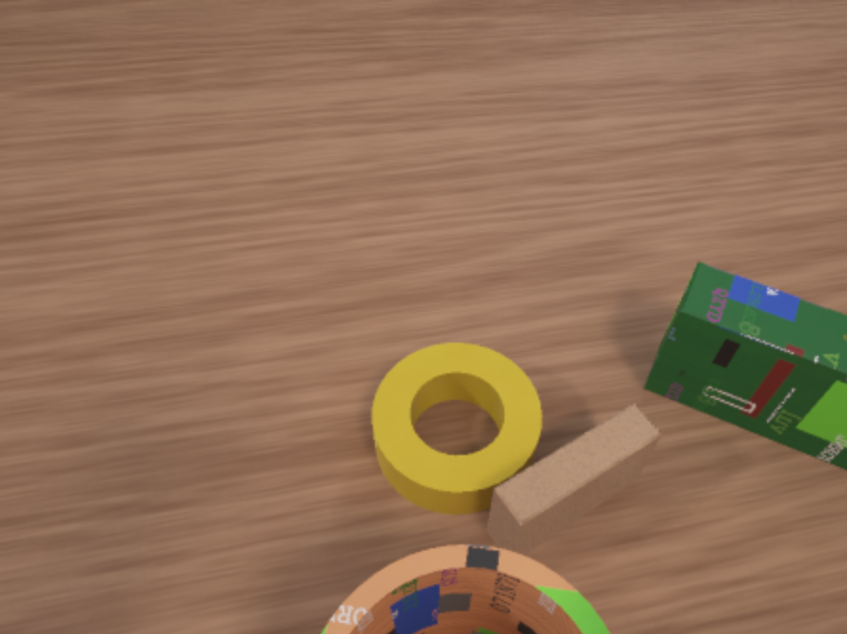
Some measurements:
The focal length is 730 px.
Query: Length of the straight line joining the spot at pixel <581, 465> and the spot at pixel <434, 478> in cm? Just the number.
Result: 4.7
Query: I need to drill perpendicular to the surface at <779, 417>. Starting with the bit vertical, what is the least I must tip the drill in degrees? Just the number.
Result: 90
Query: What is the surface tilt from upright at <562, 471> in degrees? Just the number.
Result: 90
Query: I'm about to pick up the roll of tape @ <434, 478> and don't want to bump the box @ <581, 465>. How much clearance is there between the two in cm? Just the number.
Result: 0.6
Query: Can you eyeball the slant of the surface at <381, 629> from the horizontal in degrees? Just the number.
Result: 87
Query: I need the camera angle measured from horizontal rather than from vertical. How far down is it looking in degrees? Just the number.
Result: 53
